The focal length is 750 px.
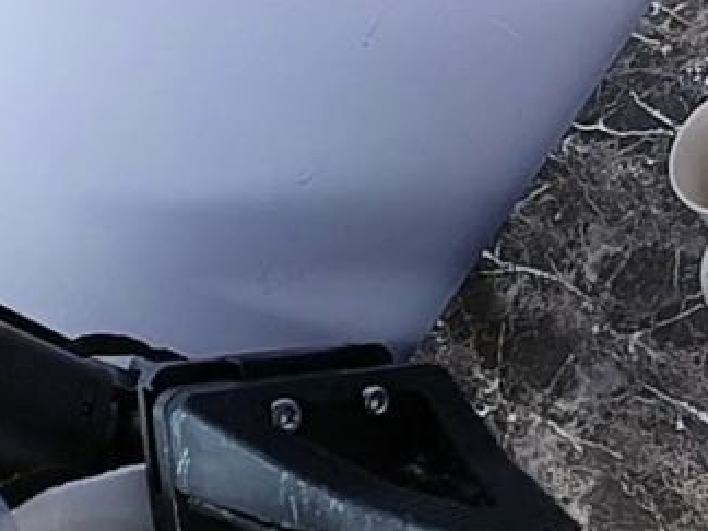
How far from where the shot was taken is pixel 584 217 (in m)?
0.66

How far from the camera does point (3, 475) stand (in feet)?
0.67

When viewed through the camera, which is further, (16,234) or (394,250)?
(394,250)

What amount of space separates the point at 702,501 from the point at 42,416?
0.42 m

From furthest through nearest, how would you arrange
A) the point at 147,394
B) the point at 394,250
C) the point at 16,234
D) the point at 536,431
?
the point at 394,250, the point at 16,234, the point at 536,431, the point at 147,394

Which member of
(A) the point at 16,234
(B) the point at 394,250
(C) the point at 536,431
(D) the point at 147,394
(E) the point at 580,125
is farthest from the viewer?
(B) the point at 394,250

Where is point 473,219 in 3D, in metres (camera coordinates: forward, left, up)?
(0.788, -0.126, 0.049)

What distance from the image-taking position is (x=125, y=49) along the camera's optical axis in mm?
612

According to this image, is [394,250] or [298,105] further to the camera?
[394,250]

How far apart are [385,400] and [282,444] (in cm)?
3.2

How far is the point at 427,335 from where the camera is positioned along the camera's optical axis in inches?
32.39

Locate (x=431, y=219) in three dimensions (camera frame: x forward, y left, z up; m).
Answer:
(0.771, -0.080, 0.047)

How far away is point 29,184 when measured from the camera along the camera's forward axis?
0.62m

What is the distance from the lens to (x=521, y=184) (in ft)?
2.62

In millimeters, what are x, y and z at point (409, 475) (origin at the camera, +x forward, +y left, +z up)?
(155, -11, -45)

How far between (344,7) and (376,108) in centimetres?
10.3

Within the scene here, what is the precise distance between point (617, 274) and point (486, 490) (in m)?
0.52

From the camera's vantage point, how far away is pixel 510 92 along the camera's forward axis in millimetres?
751

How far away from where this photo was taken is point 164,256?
688 millimetres

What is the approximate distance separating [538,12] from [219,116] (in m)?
0.34

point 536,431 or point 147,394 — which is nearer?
point 147,394

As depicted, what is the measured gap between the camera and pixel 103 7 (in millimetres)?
593

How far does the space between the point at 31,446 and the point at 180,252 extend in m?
0.49
